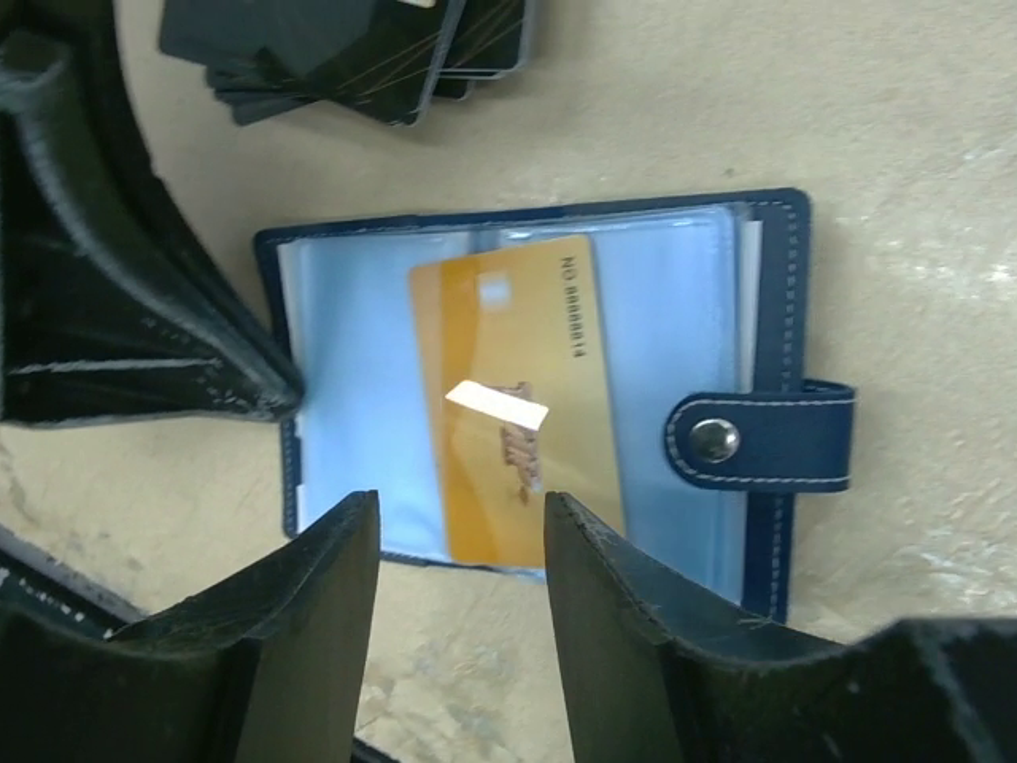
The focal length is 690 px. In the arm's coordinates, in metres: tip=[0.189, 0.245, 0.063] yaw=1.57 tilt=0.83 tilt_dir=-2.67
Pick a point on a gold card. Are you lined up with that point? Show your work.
Gold card: pixel (502, 302)
Spot straight below the gripper: (529, 474)
Error right in the picture ≈ -0.007 m
Error up in the picture ≈ 0.046 m
Picture right, in the arm's axes = (cos(yaw), sin(yaw)) = (cos(1.57), sin(1.57)) = (0.001, 1.000)
Picture up, in the arm's axes = (-sin(yaw), cos(yaw)) = (-1.000, 0.001)
Move = error right * picture right + error up * picture up = -0.007 * (0.001, 1.000) + 0.046 * (-1.000, 0.001) = (-0.046, -0.007) m
Goal = tip + move = (0.189, 0.245) + (-0.046, -0.007) = (0.143, 0.238) m
Length of the move = sqrt((-0.046)^2 + (-0.007)^2) = 0.047 m
Lined up (within 0.02 m)? 0.047 >= 0.02, so no
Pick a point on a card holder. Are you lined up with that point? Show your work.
Card holder: pixel (733, 433)
Spot straight below the gripper: (529, 474)
Error right in the picture ≈ 0.052 m
Error up in the picture ≈ 0.016 m
Picture right, in the arm's axes = (cos(yaw), sin(yaw)) = (cos(1.57), sin(1.57)) = (0.001, 1.000)
Picture up, in the arm's axes = (-sin(yaw), cos(yaw)) = (-1.000, 0.001)
Move = error right * picture right + error up * picture up = 0.052 * (0.001, 1.000) + 0.016 * (-1.000, 0.001) = (-0.016, 0.052) m
Goal = tip + move = (0.189, 0.245) + (-0.016, 0.052) = (0.173, 0.297) m
Length of the move = sqrt((-0.016)^2 + 0.052^2) = 0.054 m
Lined up (within 0.02 m)? 0.054 >= 0.02, so no
